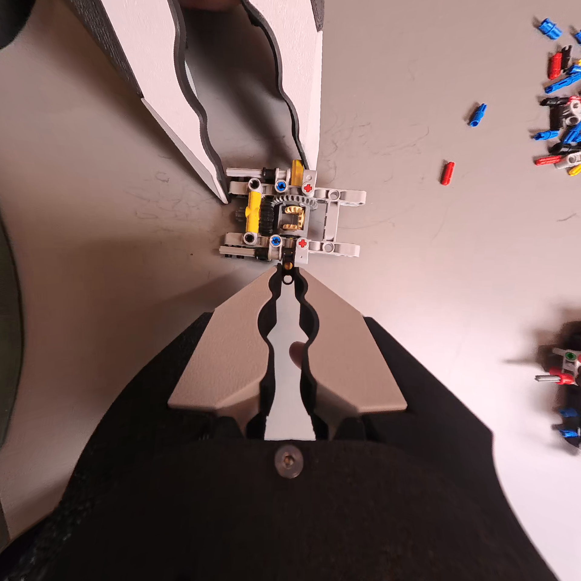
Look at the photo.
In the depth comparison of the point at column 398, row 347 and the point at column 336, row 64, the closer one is the point at column 398, row 347.
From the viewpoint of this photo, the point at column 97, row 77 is 15.8 cm away.
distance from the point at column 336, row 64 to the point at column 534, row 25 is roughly 14.5 cm
